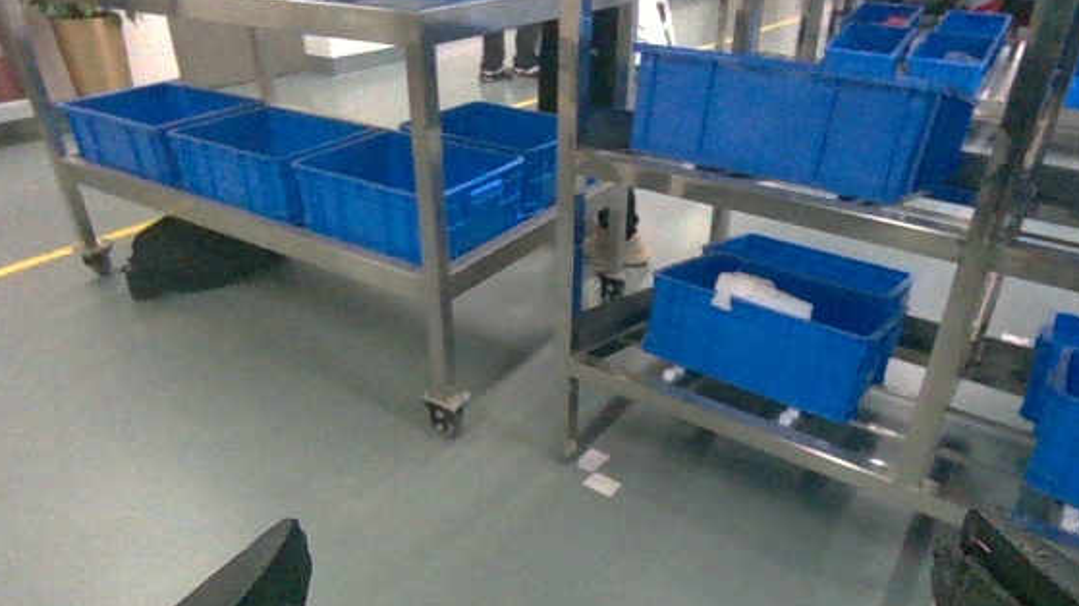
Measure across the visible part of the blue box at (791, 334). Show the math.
Actual size ≈ 43.8 cm
Edge pixels: (654, 286), (883, 367)
Size in pixels = √((883 - 654)² + (367 - 286)²) = 243 px
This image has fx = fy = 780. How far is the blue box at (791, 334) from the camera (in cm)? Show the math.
Distance = focal length · actual size / size in pixels = 780 · 43.8 / 243 = 140.6 cm
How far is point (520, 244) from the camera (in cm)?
174.2
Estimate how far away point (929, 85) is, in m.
1.03
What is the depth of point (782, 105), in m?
1.15
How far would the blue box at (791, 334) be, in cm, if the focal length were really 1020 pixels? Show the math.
Distance = focal length · actual size / size in pixels = 1020 · 43.8 / 243 = 183.9 cm
